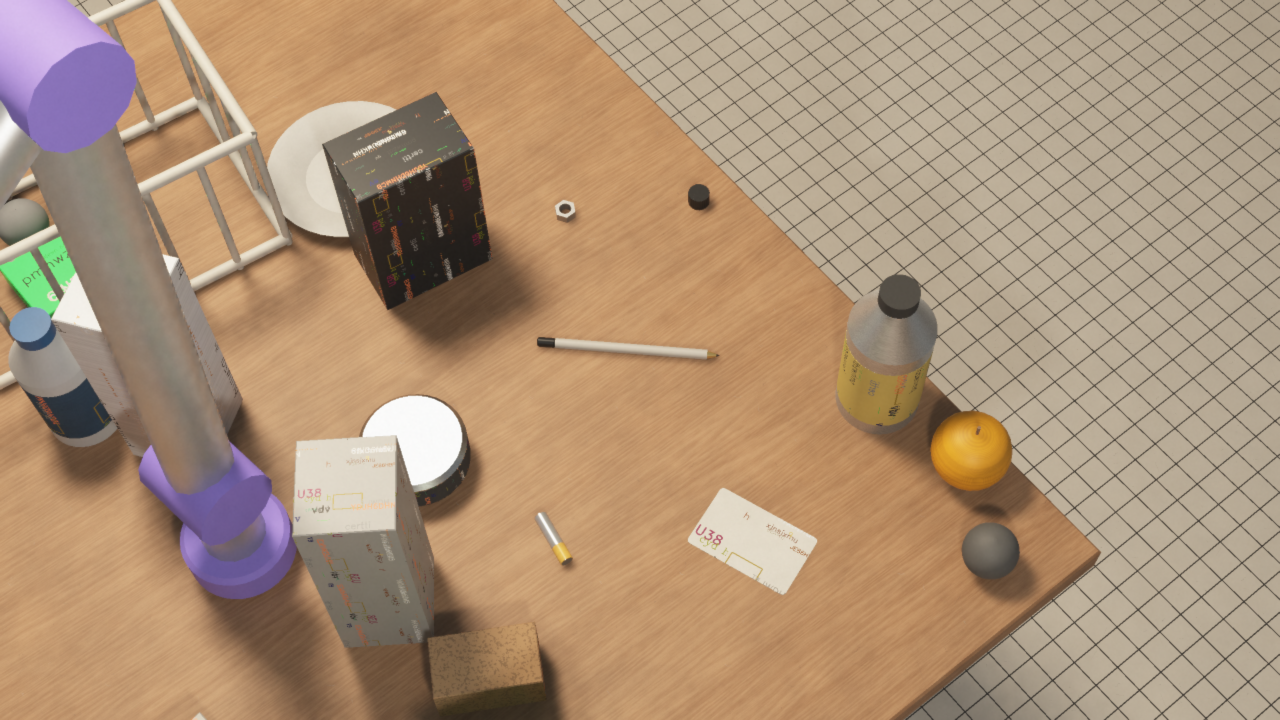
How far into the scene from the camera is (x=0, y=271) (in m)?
1.44

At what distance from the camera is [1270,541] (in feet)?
6.75

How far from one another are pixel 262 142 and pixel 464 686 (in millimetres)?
555

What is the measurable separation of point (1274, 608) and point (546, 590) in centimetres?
108.0

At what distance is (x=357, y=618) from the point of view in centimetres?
124.0

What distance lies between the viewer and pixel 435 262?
141.5 cm

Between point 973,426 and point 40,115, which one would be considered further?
point 973,426

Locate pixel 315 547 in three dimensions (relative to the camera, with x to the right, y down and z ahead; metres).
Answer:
(-0.212, 0.122, 1.127)

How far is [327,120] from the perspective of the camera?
151.7 centimetres

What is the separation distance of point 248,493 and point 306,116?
0.43 metres

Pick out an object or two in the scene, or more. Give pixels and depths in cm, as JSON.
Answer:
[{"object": "box", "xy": [410, 199], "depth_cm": 132.9}, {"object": "bottle", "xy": [886, 357], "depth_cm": 127.1}]

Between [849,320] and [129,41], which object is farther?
[129,41]

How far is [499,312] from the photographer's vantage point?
1432 mm

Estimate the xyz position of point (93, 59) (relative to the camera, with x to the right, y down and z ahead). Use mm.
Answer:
(-262, -144, 828)

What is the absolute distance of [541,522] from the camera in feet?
4.36

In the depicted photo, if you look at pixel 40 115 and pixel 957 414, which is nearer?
pixel 40 115

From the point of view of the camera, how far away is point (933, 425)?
1374 mm

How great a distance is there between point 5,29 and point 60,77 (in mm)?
36
